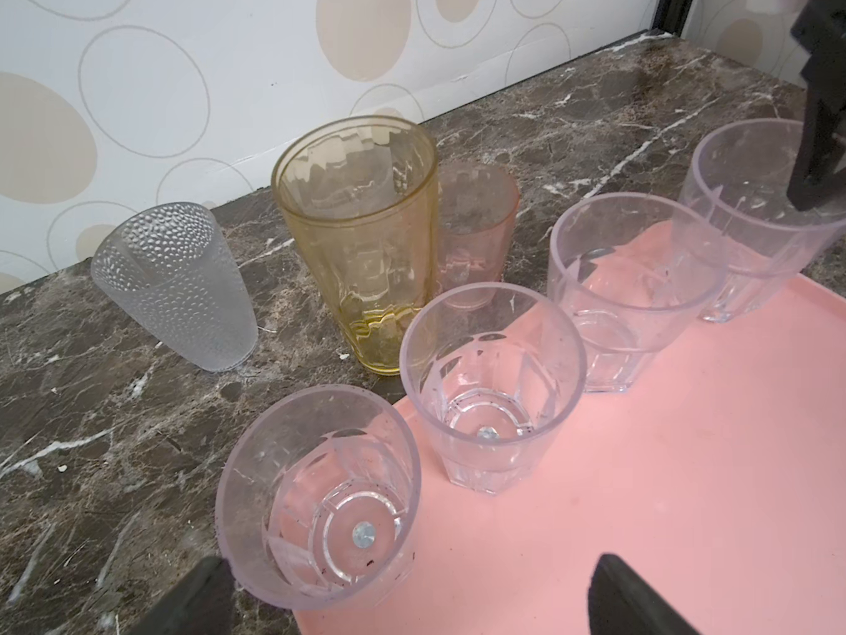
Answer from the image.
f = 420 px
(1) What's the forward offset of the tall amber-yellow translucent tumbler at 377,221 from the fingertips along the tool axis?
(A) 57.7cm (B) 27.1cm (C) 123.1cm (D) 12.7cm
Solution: D
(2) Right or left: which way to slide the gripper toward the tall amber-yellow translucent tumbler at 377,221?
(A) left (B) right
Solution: A
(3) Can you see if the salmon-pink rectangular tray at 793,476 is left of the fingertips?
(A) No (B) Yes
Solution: A
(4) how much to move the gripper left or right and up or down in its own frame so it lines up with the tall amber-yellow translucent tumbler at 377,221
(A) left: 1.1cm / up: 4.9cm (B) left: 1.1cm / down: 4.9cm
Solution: A
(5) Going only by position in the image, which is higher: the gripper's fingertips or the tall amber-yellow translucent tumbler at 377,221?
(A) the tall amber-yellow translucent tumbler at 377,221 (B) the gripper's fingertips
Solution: A
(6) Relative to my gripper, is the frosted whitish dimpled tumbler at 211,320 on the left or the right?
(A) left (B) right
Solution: A
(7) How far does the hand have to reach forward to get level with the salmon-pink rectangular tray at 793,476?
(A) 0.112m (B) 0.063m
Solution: A
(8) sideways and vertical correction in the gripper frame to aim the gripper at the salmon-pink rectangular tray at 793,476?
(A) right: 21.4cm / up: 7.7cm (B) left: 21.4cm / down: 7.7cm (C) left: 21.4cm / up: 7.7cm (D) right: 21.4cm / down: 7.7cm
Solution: D
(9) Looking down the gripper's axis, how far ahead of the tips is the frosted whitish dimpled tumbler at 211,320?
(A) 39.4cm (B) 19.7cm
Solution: B
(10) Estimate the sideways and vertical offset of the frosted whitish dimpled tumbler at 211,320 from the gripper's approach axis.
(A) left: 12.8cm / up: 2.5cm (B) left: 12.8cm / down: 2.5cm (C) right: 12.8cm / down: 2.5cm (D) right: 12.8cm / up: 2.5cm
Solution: B
